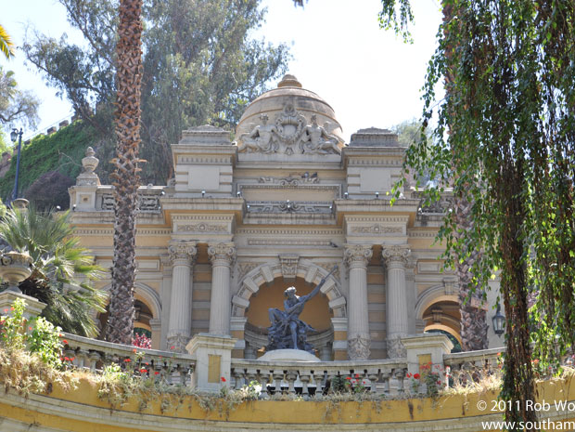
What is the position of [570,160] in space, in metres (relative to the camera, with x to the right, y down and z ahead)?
(3.42, -0.67, 11.20)

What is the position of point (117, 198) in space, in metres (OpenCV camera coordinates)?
(-4.25, -0.44, 23.35)

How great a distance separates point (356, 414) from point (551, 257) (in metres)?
5.95

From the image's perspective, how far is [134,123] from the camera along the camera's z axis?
24.2m

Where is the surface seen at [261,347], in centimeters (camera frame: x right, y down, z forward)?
(-86, 426, 3019)

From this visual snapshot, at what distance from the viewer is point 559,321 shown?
11401mm

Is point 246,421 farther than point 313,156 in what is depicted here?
No

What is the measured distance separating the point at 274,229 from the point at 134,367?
574 inches

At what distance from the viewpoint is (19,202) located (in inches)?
1200

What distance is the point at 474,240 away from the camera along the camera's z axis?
12.3 metres

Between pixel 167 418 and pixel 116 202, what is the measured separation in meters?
8.92

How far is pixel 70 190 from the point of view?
104ft

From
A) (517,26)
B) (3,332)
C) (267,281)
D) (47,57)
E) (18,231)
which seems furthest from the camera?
(47,57)

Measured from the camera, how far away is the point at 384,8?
1357 cm

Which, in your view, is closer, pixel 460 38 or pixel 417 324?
pixel 460 38

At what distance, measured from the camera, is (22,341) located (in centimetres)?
1498

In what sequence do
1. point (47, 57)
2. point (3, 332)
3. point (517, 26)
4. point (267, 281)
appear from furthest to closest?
point (47, 57) → point (267, 281) → point (3, 332) → point (517, 26)

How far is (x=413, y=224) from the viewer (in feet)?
100

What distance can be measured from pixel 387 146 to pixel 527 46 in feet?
65.6

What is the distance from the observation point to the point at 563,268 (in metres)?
11.3

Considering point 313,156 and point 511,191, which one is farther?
point 313,156

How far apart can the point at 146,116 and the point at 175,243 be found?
76.0 ft

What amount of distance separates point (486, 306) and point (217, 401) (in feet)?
47.1
